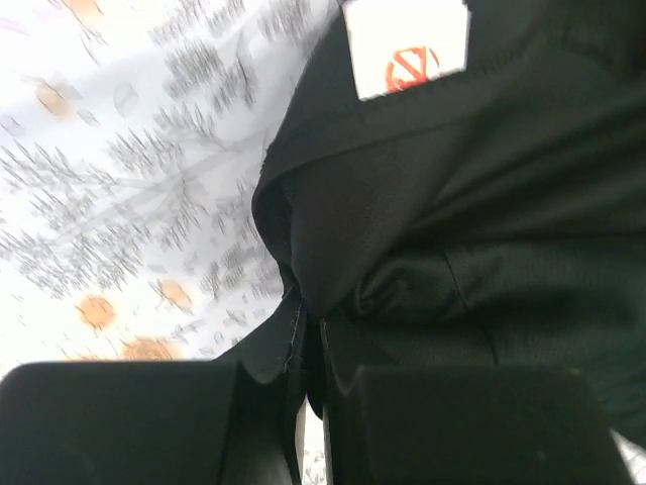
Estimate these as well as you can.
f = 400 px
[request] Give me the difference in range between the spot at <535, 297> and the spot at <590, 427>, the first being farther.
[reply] Roughly 12.3 centimeters.
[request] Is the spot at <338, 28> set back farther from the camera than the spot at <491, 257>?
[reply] no
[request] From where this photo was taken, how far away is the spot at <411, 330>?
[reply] I'd estimate 15.3 centimeters.
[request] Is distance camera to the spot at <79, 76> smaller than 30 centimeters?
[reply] yes
